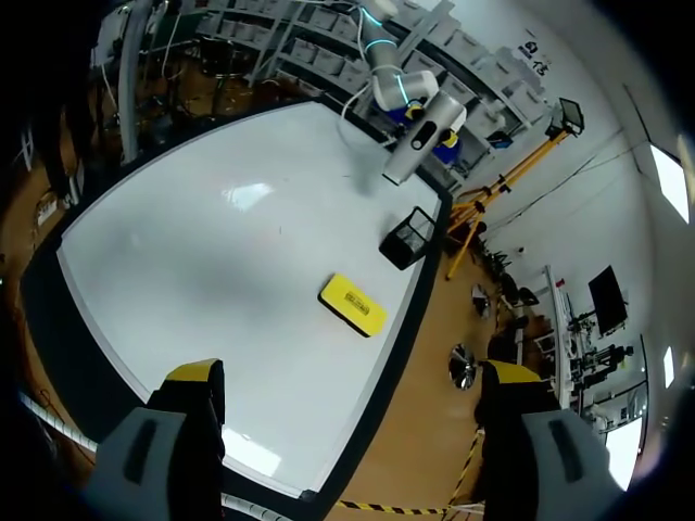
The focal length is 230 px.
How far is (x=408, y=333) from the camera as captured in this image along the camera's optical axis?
41.0cm

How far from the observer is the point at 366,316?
350 millimetres

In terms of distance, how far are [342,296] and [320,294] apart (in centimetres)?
3.6

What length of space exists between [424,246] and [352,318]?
0.629 ft

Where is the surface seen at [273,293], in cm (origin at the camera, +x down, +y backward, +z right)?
(4.1, -31.9, -11.7)

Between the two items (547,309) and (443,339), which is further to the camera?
(547,309)

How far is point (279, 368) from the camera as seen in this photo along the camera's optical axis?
0.900 feet

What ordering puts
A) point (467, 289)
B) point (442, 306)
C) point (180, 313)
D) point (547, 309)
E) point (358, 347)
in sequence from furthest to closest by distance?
point (547, 309), point (467, 289), point (442, 306), point (358, 347), point (180, 313)

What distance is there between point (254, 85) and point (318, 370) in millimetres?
2446

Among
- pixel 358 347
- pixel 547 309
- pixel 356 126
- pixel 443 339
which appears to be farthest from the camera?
pixel 547 309

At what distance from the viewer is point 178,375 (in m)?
0.07

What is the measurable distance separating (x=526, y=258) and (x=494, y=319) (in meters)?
1.04

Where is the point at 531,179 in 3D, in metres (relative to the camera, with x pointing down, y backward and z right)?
(-0.909, -1.742, 1.878)

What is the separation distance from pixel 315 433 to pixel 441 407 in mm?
1417

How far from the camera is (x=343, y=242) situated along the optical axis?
43.0cm

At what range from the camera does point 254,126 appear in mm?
461

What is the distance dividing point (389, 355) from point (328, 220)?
0.895 ft

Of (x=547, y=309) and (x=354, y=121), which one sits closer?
(x=354, y=121)

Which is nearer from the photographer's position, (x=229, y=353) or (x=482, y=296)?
(x=229, y=353)

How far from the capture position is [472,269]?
2.23m

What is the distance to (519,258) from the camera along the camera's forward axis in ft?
7.94

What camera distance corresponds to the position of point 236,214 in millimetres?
343

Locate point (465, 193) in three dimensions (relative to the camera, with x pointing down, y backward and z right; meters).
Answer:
(-0.757, -2.116, 1.175)
